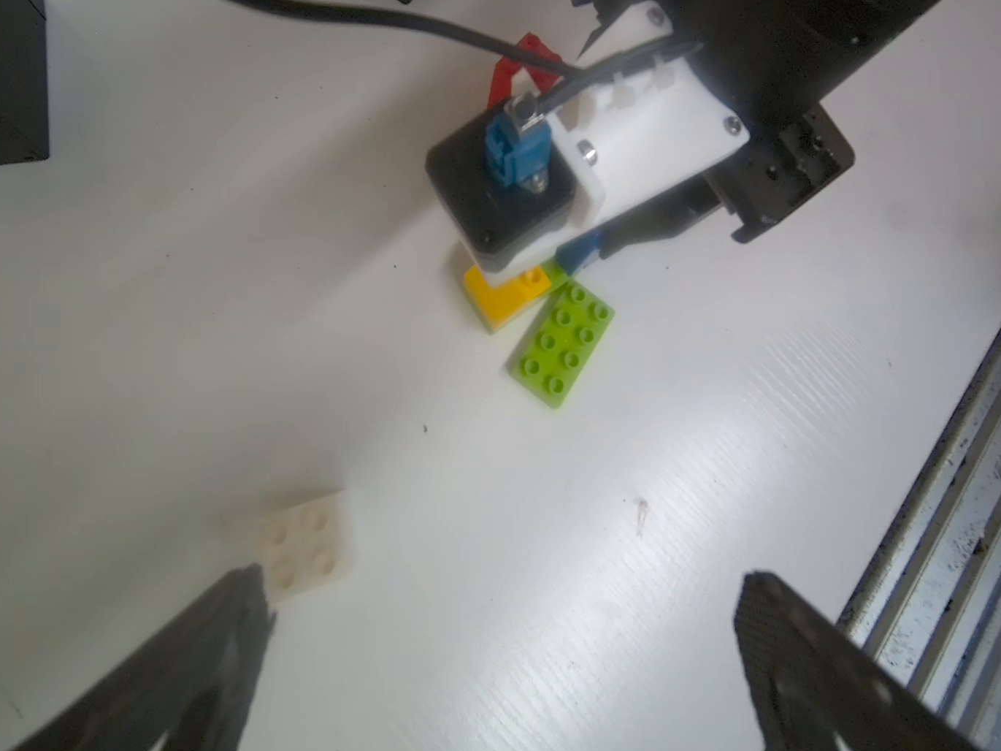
> In the robot's view, is the cream-white square plastic brick at 302,532 narrower than 2 cm?
nope
> which way would the cream-white square plastic brick at 302,532 have to go, left or right, to be in the middle of the frame horizontally?
right
